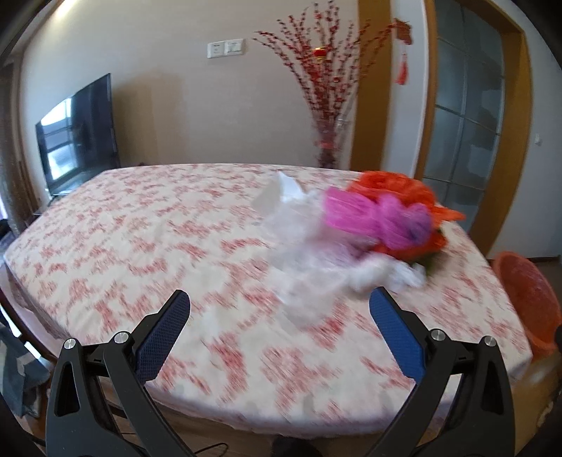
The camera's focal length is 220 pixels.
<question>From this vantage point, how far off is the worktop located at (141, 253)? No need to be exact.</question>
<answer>I'd say 27 centimetres.</answer>
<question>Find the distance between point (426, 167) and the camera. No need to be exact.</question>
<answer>Close to 119 centimetres.</answer>
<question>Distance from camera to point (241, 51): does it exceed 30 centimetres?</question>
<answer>Yes.</answer>
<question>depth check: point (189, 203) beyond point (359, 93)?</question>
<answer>No.</answer>
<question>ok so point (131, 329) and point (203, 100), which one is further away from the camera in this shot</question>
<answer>Farther: point (203, 100)</answer>
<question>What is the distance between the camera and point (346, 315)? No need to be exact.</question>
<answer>Close to 21 centimetres.</answer>
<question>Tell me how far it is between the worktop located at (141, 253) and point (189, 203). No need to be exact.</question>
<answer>That's roughly 16 centimetres.</answer>
